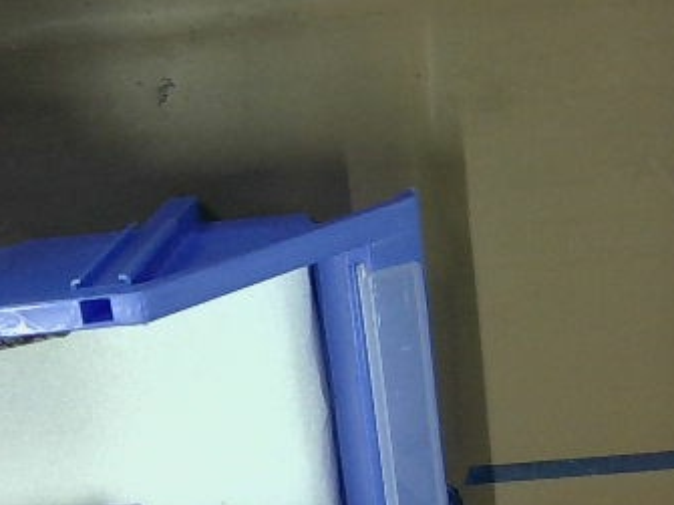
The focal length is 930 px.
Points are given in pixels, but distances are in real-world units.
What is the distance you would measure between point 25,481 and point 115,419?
0.181ft

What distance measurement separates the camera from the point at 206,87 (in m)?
0.426

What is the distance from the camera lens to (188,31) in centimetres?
41.8

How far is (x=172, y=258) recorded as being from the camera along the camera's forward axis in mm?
375

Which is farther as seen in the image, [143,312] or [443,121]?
[443,121]

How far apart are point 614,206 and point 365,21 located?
145 mm

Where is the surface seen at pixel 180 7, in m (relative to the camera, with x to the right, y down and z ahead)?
(-0.071, -0.111, 0.415)

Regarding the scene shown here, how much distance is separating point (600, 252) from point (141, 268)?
221mm

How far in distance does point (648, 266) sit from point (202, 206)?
214 mm

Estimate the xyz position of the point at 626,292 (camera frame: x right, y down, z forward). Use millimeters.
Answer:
(139, 19, 445)

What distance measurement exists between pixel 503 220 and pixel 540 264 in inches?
1.11

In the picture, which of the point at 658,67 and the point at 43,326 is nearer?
the point at 43,326

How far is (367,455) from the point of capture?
15.90 inches

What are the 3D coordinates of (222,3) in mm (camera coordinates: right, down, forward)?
(-52, -112, 414)

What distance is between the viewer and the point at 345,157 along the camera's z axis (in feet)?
1.418

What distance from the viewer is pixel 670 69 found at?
0.412m

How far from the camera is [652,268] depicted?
440 mm

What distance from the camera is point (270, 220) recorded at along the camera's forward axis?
0.437 m

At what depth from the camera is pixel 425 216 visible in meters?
0.438

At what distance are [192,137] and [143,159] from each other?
0.084 ft
